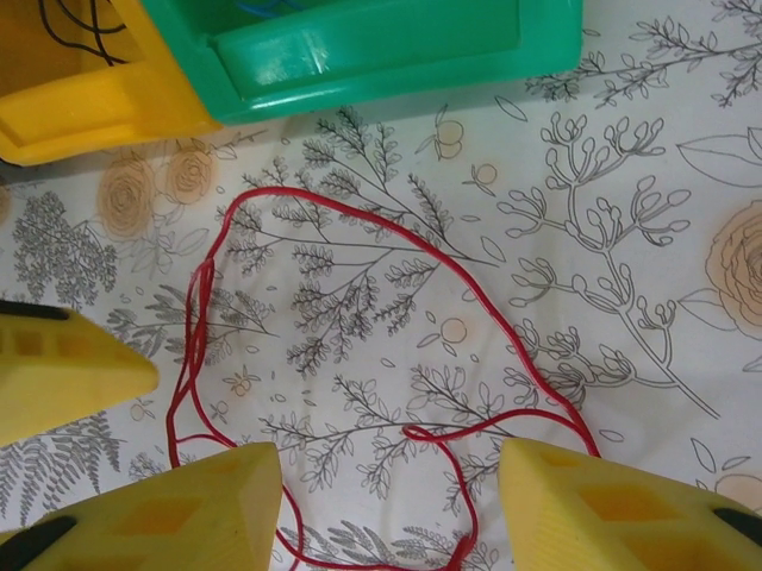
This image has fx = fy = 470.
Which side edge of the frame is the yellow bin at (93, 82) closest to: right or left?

left

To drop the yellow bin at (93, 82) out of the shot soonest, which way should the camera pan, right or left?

right

